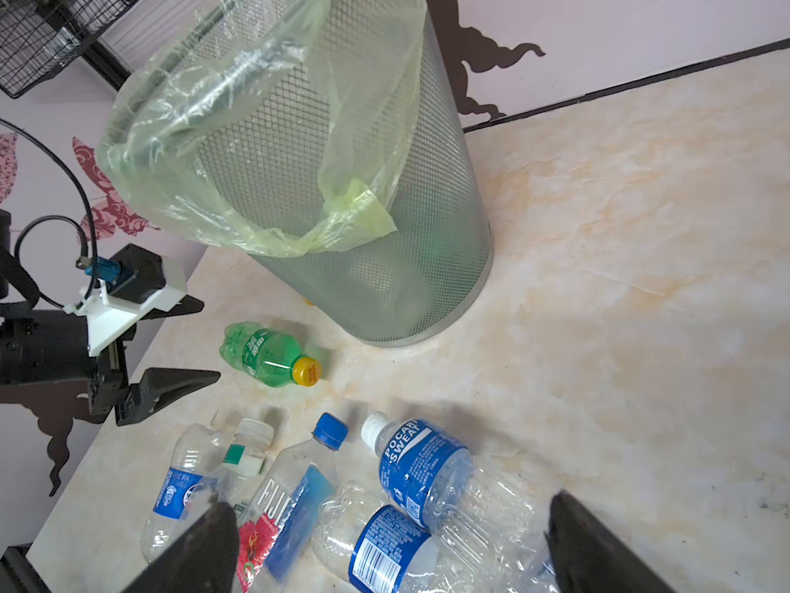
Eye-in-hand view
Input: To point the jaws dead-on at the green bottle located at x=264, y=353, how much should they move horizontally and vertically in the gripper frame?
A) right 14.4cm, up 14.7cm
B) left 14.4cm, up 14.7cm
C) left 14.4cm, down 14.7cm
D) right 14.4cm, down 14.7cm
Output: C
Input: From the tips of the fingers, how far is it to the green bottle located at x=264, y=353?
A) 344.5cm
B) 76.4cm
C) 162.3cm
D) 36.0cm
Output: D
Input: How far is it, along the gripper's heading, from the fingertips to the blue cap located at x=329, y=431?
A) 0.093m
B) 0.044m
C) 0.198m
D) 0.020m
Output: C
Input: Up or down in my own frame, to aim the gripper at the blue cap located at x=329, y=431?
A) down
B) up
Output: A
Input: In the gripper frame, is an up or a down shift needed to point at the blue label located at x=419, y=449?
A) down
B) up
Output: A
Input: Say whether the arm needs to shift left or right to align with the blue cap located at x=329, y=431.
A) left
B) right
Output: A
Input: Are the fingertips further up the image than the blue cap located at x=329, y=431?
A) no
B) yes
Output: A
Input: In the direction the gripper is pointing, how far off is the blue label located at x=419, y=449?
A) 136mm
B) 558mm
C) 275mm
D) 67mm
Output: A
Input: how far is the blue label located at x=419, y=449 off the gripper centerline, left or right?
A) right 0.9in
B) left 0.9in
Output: A
